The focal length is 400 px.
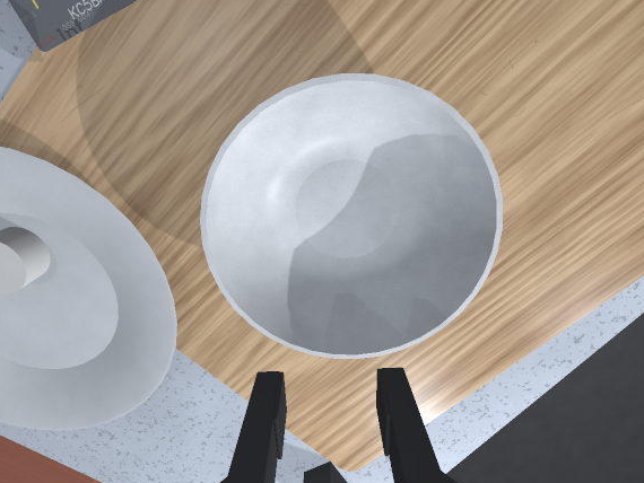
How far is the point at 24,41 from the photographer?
0.708 feet

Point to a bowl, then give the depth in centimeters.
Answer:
(351, 216), 24.4 centimeters

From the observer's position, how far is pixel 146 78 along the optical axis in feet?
0.724

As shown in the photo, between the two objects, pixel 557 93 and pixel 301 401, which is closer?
pixel 557 93

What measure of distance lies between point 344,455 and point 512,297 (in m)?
0.185

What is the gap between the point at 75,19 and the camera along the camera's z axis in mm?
210

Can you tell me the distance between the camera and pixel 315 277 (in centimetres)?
25.3

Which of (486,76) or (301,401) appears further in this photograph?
(301,401)

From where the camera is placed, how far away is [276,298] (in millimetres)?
238

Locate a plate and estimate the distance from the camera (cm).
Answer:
(70, 313), 27.2 cm

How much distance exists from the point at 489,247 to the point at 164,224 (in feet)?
0.634

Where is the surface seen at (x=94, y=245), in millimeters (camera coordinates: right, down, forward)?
(-144, 3, 250)

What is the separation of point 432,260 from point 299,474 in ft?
0.743

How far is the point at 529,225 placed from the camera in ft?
0.815

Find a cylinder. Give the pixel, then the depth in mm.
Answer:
(7,260), 233 mm

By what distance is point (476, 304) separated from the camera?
26.9cm

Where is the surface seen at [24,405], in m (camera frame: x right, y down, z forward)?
(-0.220, 0.122, 0.290)

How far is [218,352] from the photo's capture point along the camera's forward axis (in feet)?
0.942

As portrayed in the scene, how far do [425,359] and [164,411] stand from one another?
0.206 metres
